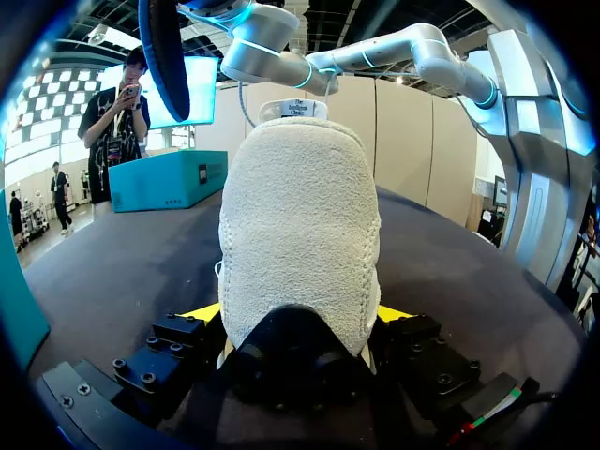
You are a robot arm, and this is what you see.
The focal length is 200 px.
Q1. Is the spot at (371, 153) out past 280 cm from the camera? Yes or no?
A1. no

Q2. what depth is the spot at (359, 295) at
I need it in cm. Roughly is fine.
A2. 8 cm

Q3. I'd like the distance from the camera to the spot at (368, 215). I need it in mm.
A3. 80 mm

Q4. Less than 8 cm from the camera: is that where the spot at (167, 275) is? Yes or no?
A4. no

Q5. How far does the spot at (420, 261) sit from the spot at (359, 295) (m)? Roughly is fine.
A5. 0.19 m

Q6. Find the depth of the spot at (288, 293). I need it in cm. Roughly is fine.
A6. 7 cm

